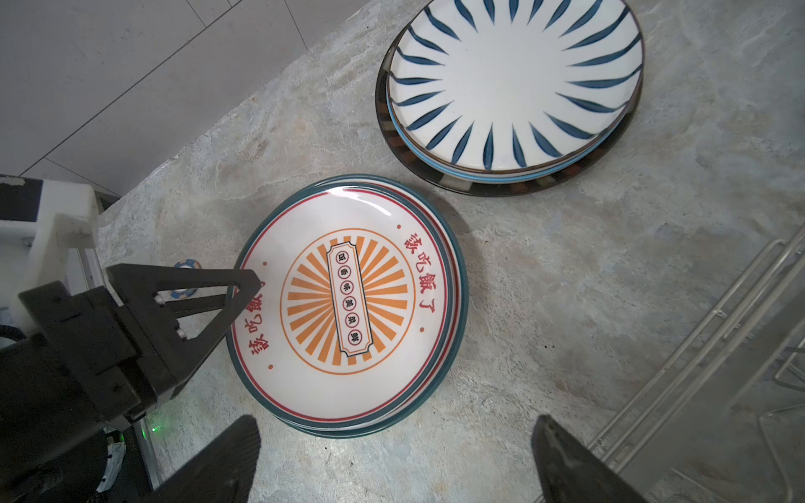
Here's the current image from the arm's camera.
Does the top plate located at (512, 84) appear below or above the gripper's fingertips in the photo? above
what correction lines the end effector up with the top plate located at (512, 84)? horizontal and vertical right by 10.7 cm and up by 11.1 cm
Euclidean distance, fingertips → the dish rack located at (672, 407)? around 21.9 cm
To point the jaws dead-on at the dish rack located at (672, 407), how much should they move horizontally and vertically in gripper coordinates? right by 19.2 cm and down by 7.8 cm
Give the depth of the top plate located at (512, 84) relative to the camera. around 25.0 cm
